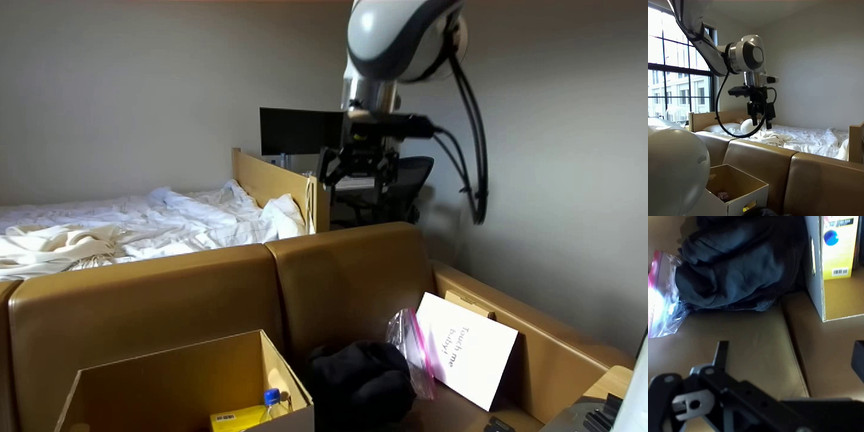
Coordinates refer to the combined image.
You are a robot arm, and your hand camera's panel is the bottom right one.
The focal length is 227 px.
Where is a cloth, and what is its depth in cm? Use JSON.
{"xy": [736, 271], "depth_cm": 60.7}
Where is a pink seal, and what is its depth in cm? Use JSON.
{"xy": [652, 274], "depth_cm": 71.9}
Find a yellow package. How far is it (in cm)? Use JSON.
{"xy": [837, 256], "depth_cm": 76.2}
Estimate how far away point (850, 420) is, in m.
0.084
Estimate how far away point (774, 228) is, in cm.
58.3
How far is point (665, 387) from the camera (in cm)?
10.1
